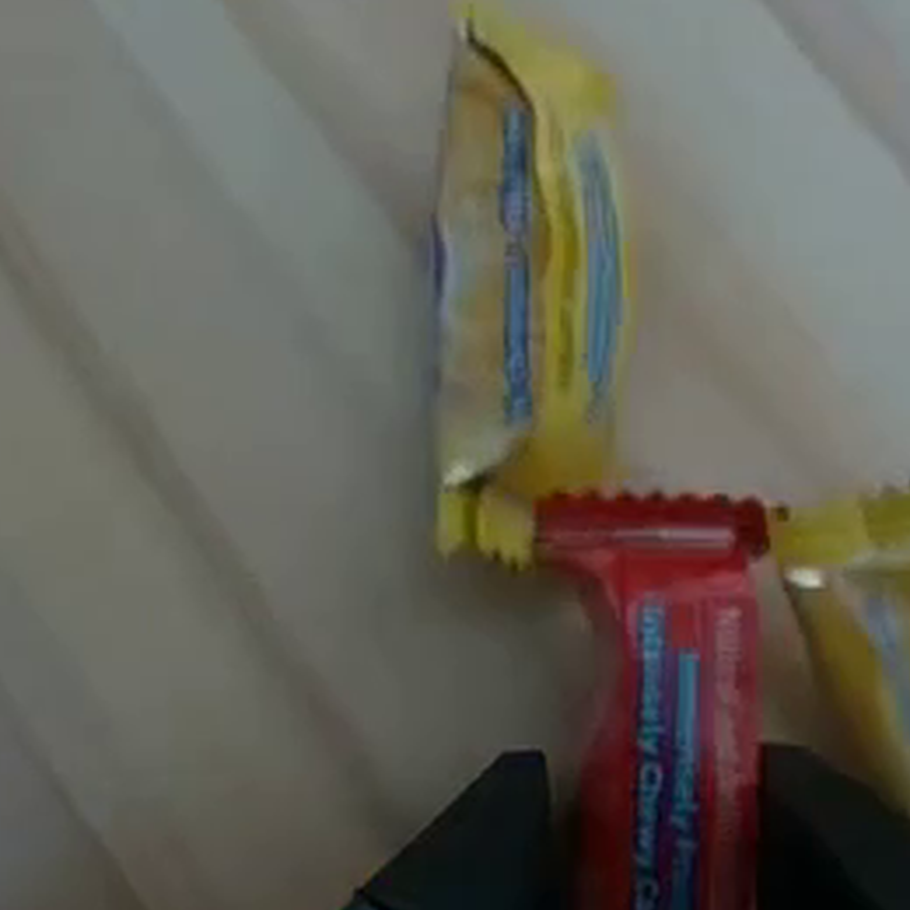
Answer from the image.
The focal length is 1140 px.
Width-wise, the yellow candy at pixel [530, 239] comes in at two centimetres.
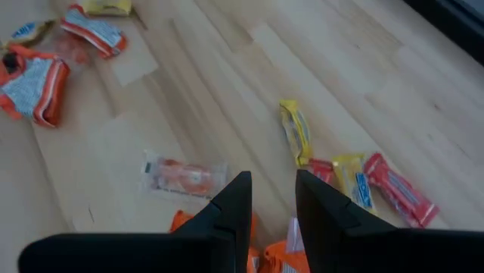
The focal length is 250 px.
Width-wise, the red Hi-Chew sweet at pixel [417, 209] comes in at two centimetres.
